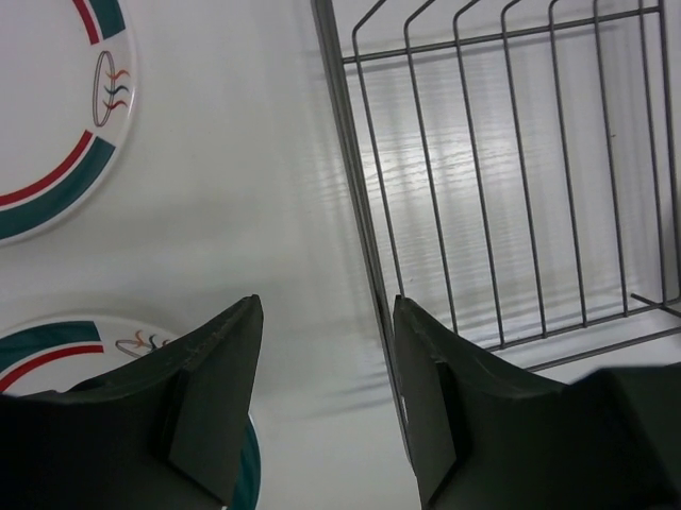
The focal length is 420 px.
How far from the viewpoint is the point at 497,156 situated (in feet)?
0.898

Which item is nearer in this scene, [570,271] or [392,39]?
[392,39]

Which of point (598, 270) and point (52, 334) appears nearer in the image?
point (52, 334)

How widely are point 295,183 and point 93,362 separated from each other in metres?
0.166

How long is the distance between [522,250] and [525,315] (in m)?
0.047

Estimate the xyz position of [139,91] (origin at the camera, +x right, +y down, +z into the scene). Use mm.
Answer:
(-117, -94, 237)

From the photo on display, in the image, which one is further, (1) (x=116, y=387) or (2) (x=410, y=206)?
(2) (x=410, y=206)

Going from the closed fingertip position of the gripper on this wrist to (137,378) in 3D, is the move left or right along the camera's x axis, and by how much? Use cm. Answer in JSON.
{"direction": "left", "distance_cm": 3.2}

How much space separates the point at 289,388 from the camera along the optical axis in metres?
0.277

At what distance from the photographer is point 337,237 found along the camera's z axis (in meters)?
0.266

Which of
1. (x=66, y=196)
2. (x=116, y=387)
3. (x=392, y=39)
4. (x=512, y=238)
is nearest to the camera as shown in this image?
(x=116, y=387)

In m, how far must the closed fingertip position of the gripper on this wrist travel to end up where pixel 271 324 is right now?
0.129

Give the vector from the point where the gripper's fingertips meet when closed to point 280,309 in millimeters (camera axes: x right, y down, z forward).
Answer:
(-35, 16, 119)

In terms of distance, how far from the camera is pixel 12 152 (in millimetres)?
229

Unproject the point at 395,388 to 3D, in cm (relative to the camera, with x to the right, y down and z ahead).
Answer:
(3.5, 9.1, 28.5)

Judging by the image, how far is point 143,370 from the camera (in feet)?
0.270

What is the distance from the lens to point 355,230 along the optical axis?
0.878 feet

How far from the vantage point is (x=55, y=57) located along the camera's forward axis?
0.742 feet

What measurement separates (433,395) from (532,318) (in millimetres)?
252

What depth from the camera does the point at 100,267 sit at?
249 mm

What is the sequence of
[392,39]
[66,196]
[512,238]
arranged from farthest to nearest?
[512,238], [392,39], [66,196]

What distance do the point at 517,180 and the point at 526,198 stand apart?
1.4cm

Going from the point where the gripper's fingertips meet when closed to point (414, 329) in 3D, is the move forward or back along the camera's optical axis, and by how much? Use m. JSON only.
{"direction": "back", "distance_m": 0.044}

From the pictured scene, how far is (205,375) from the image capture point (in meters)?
0.084

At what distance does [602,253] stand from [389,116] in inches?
7.12

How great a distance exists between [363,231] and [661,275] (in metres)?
0.225

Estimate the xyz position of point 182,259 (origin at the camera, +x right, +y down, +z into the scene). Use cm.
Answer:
(-9.9, 0.3, 25.5)
